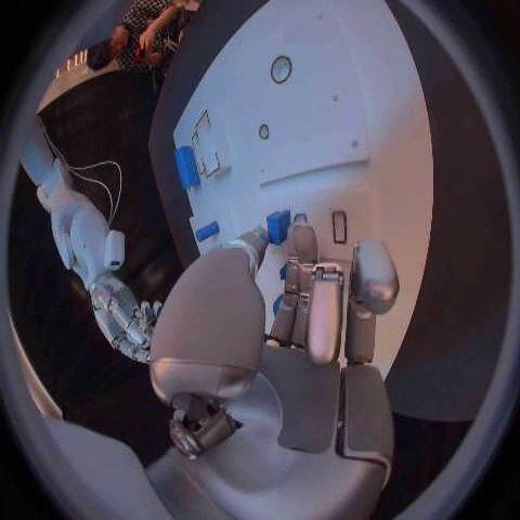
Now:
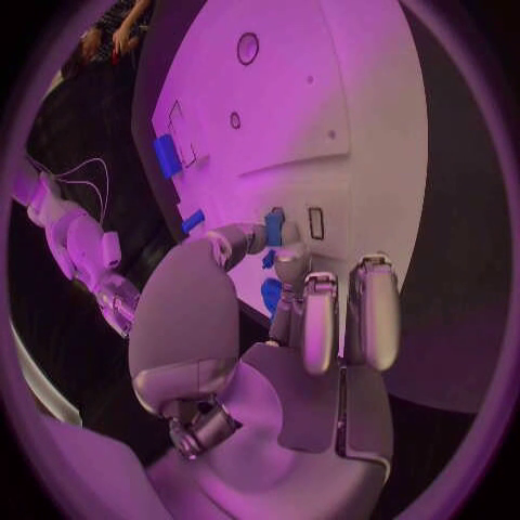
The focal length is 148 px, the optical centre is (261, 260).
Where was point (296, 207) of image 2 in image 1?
[318, 212]
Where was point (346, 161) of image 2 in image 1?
[365, 168]
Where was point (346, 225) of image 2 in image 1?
[367, 227]
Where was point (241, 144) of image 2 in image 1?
[267, 153]
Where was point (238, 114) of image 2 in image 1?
[268, 126]
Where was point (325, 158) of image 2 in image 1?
[347, 166]
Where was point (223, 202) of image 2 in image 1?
[242, 213]
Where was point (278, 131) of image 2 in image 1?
[306, 141]
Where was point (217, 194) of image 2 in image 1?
[235, 205]
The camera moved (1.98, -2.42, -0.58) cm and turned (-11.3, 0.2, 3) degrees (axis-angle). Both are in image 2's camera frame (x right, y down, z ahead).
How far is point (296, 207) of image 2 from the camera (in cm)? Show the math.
Match in image 1: (318, 212)
Lens distortion: too large to triangulate
Depth ≈ 12.0 cm
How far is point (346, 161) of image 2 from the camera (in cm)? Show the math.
Match in image 1: (365, 168)
Lens distortion: too large to triangulate
Depth ≈ 8.2 cm
